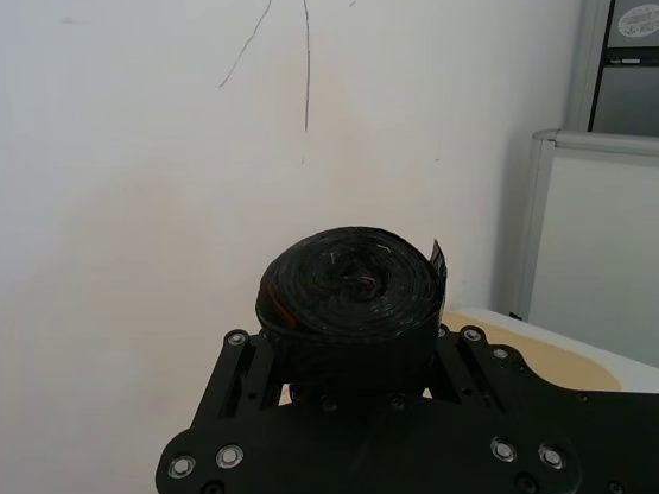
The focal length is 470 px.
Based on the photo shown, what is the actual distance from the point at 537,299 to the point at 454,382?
70.7cm

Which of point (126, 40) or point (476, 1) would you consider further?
point (476, 1)

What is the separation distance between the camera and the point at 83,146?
0.25 m

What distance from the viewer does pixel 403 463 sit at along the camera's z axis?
0.337 feet

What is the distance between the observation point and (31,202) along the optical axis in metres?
0.23

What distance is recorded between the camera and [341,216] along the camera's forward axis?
0.44 meters

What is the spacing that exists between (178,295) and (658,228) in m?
0.65

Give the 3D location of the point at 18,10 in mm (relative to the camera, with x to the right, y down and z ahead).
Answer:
(-136, -103, 206)

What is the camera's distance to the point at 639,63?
83.5 cm

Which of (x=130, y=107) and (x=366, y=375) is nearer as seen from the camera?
(x=366, y=375)

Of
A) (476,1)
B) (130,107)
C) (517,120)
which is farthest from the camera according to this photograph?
(517,120)

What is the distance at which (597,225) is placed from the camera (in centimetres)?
68.5

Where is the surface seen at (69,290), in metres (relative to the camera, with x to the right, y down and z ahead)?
(-0.144, 0.024, 0.258)

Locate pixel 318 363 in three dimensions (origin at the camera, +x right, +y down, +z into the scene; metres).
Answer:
(-0.003, 0.033, 0.130)

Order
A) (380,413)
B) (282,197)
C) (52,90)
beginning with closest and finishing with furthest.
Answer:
(380,413) < (52,90) < (282,197)

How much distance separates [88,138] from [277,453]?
0.21 m

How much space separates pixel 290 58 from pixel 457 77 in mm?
294

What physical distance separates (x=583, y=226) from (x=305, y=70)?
540 millimetres

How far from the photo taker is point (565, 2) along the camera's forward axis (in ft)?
2.67

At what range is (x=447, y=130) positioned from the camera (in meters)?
0.56

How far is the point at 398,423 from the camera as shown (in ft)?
0.37

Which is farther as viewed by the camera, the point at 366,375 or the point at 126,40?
the point at 126,40

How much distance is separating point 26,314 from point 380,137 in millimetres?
324
